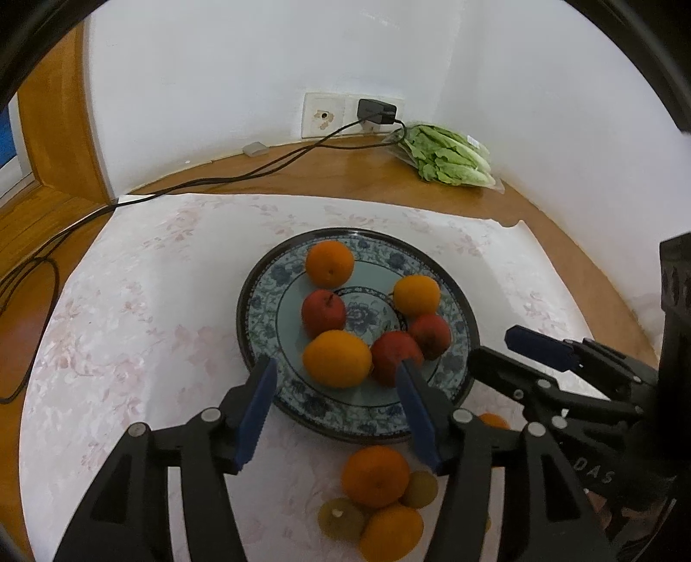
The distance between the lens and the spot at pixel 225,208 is 264 millimetres.
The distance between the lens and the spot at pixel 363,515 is 100 millimetres.
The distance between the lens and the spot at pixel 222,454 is 63 millimetres.
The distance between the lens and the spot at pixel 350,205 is 299 millimetres.
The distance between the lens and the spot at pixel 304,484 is 120 millimetres.
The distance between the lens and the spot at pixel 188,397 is 138 millimetres.
